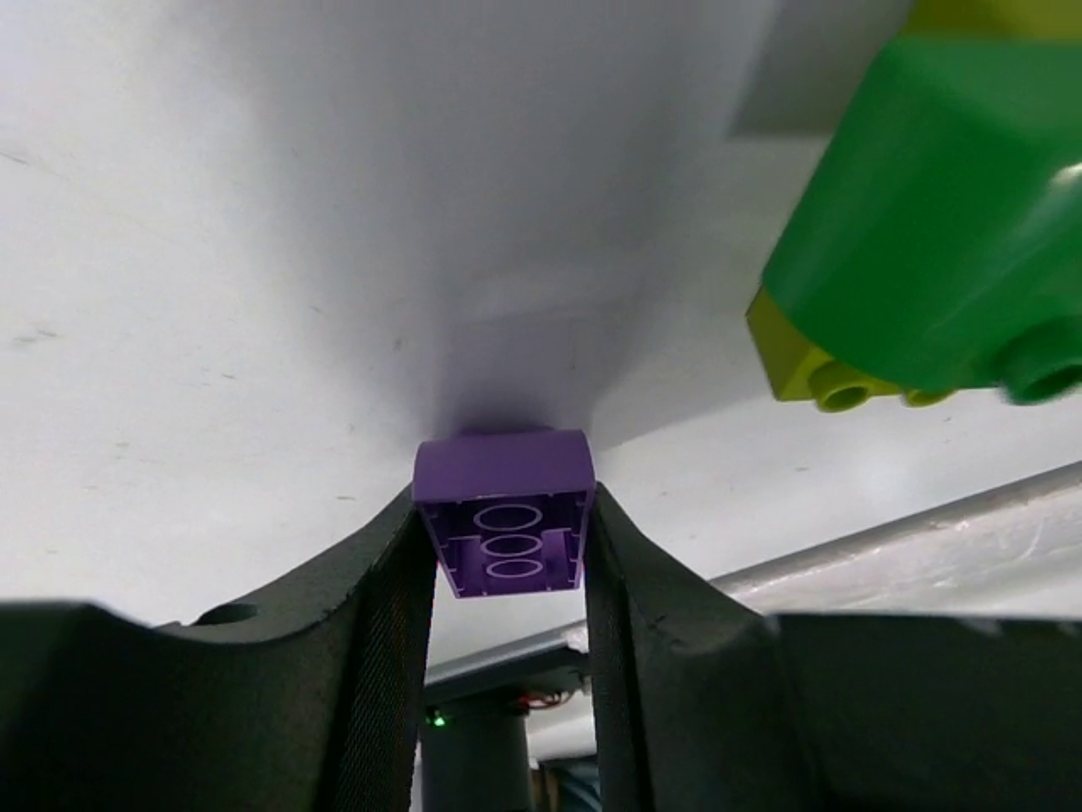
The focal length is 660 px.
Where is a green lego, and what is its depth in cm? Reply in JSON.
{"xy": [925, 263], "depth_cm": 6.5}
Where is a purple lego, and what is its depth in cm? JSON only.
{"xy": [504, 499], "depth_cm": 12.4}
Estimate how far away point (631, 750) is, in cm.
6.6
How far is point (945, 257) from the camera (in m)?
0.063
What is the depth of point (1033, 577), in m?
0.331
